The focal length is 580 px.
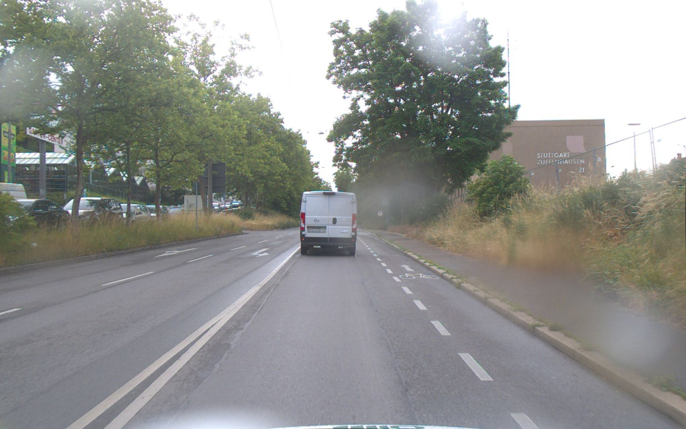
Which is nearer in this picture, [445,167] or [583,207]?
[583,207]

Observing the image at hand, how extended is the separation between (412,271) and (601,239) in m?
4.90

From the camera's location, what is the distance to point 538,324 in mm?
7673

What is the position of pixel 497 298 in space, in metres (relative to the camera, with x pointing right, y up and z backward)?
(2.51, -1.41, -9.71)

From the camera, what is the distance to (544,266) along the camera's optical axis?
489 inches

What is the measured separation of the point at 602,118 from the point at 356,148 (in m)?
31.8

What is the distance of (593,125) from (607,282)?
54802mm

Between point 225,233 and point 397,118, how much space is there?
520 inches

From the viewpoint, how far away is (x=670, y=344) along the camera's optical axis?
20.4ft

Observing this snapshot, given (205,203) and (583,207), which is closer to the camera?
(583,207)

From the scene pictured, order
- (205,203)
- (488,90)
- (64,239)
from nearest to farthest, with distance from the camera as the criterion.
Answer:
(64,239) < (488,90) < (205,203)

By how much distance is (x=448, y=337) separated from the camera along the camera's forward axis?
7088 millimetres

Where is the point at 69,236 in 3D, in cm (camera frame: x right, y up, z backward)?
(-921, -81, -1900)

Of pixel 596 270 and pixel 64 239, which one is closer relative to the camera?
pixel 596 270

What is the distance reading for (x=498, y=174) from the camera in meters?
24.1

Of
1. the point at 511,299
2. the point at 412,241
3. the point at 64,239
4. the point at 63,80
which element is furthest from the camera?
the point at 412,241

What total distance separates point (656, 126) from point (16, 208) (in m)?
17.6

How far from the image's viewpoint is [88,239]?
20.1 metres

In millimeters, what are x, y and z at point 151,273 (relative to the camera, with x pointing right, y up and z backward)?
(-4999, -1517, -14650)

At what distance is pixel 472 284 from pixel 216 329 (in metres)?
6.04

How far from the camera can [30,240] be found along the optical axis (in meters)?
16.2

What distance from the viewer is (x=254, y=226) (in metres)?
55.1

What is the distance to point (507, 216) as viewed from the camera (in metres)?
18.7
